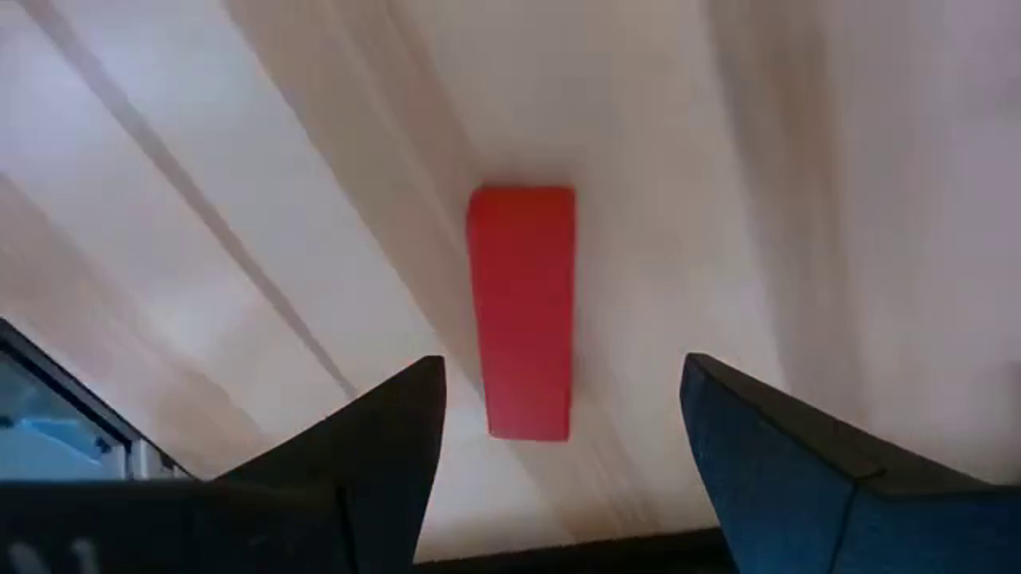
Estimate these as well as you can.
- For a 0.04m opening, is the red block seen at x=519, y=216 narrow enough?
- Yes.
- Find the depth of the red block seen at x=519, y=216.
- 11.6cm.
